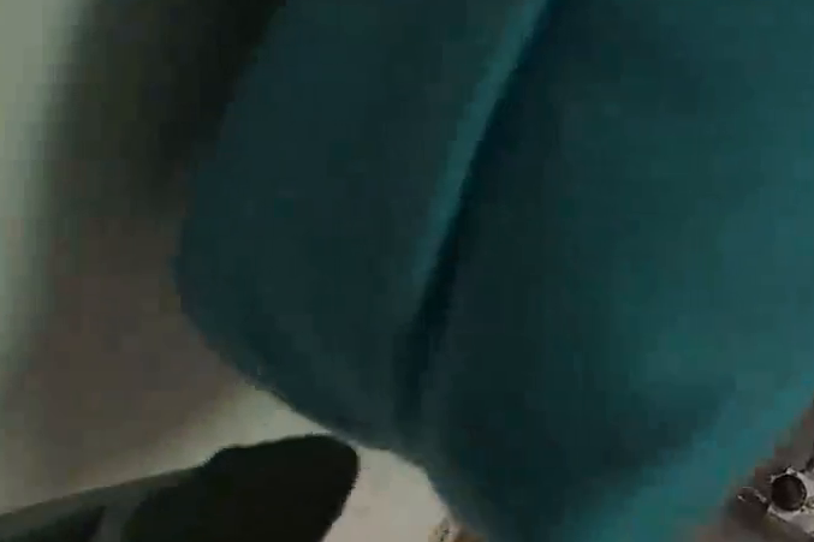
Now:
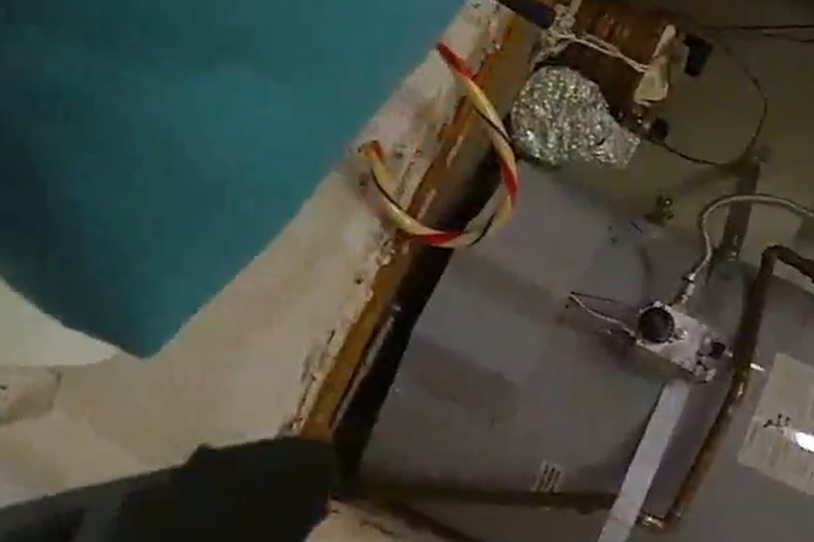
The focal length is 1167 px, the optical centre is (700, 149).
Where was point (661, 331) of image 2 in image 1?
[793, 498]
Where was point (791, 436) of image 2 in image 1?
out of view
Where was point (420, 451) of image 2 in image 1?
out of view
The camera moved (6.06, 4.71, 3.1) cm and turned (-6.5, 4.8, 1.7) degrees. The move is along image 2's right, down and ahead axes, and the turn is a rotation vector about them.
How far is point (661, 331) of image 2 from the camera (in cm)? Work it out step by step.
Match in image 1: (793, 498)
Lens distortion: small
With the camera's turn undone = (793, 498) rotated by (6.5, -4.8, -1.7) degrees = (702, 356)
Parallax in x = 702 − 661 = 41 px
Pixels from centre = 702 − 700 = 2 px
Depth = (focal length × move right − pixels from centre × move ahead) / parallax = (1167 × 6.06 − 2 × 3.1) / 41 = (7072.02 − 6.2) / 41 = 7065.82 / 41 = 172.3 cm
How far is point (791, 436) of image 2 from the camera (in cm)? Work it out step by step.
Match in image 1: out of view, so can't triangulate
Estimated depth ≈ 175.6 cm
